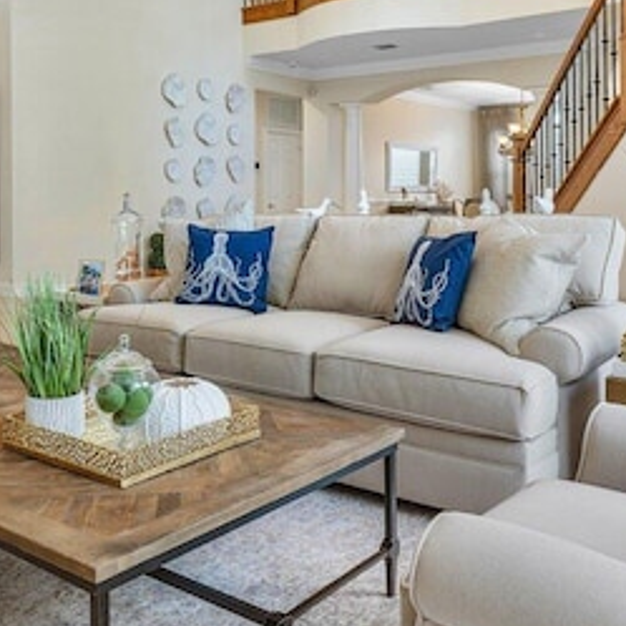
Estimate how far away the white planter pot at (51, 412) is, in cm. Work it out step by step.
Endpoints: (24, 415), (86, 415)
True size: about 15.2 cm
Size in the image = 86 - 24 = 62 px
Focal length: about 790 px
Distance from the camera = focal length * true size / size in the image = 790 * 15.2 / 62 = 193.7 cm
